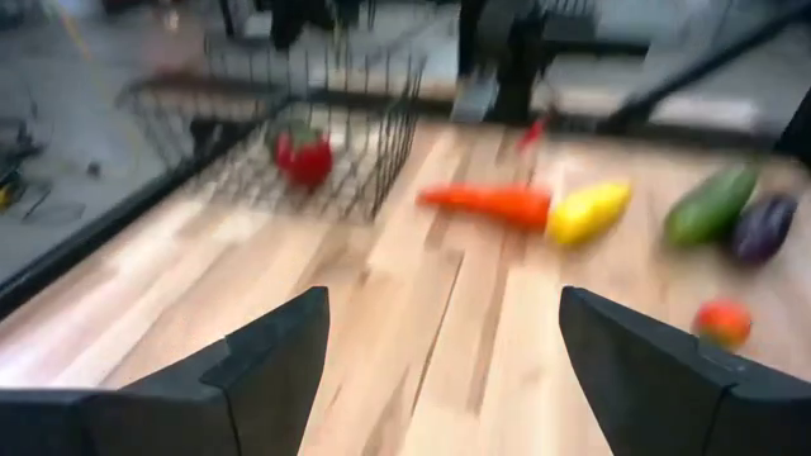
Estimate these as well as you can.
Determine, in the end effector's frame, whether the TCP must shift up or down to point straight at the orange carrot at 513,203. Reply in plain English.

For pointing at the orange carrot at 513,203, the required vertical shift in the gripper's frame is down.

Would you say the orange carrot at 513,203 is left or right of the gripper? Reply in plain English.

To grasp the orange carrot at 513,203, the jaws have to slide right.

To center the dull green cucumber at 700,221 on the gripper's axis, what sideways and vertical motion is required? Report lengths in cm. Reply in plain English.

In the gripper frame, pointing the fingers straight at the dull green cucumber at 700,221 calls for a shift of 26 cm to the right and 7 cm down.

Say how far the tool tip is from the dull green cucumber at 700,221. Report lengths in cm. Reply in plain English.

The gap from the gripper tips to the dull green cucumber at 700,221 is around 38 cm.

